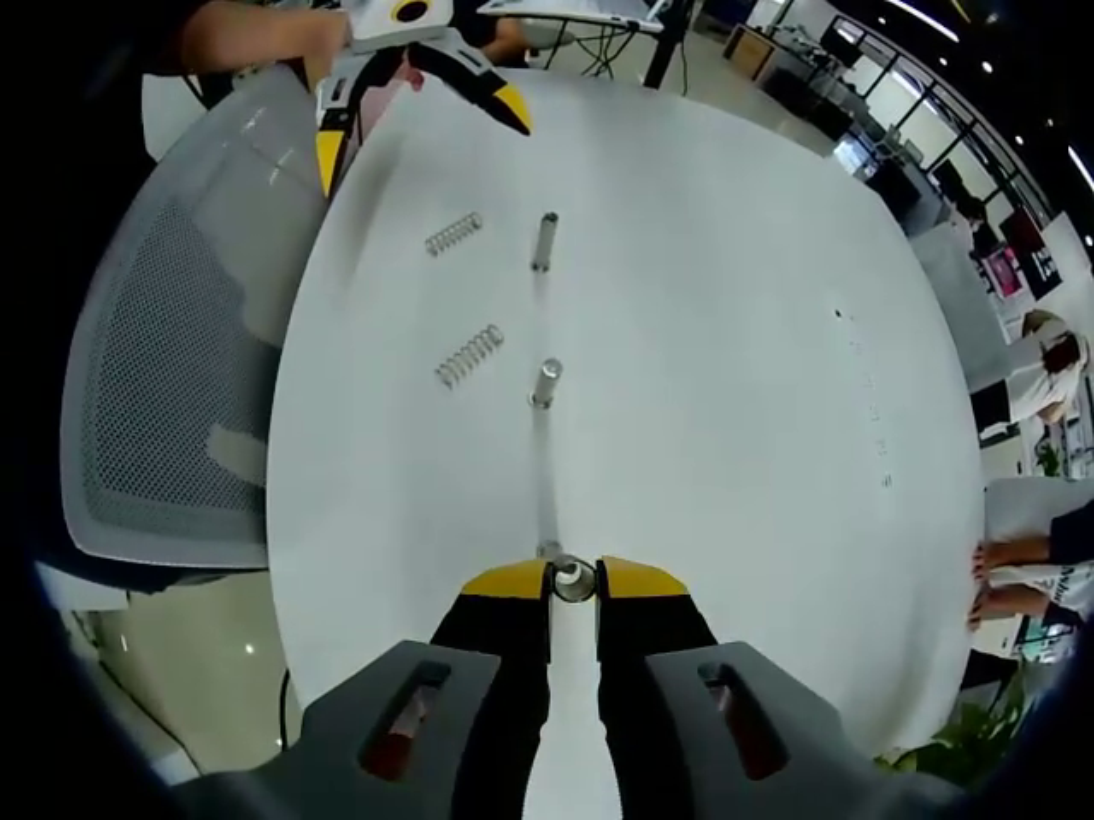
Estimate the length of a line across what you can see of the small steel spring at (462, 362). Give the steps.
Physical size ~ 5.5 cm
Opposite edges: (441, 381), (499, 331)
Apparent size = sqrt((499 - 441)**2 + (381 - 331)**2) = 77 px
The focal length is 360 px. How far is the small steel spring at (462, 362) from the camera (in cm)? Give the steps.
Depth = focal length * physical size / apparent size = 360 * 5.5 / 77 = 25.7 cm
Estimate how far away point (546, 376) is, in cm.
19.5
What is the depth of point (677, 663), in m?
0.051
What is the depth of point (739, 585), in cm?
22.8
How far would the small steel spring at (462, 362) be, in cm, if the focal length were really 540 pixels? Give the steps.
Depth = focal length * physical size / apparent size = 540 * 5.5 / 77 = 38.6 cm
